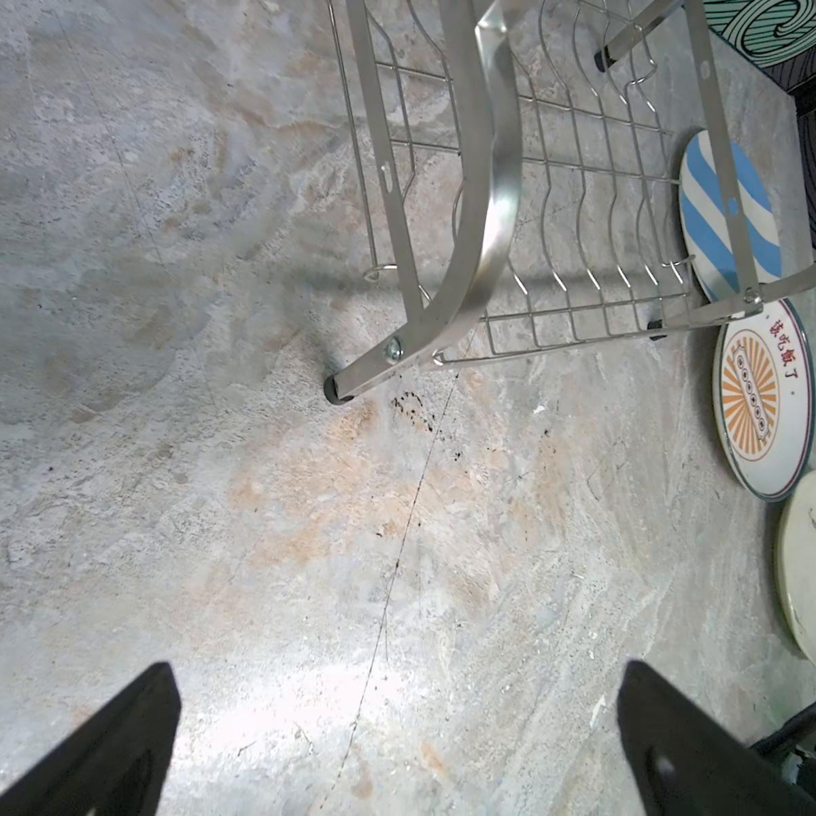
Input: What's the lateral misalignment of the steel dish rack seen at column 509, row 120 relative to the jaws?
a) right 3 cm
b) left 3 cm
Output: a
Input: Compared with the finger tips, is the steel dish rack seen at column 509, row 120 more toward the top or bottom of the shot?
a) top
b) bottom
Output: a
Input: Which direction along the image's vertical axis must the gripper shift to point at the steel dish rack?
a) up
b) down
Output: a
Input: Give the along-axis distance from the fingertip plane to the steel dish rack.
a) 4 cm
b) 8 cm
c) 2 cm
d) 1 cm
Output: b
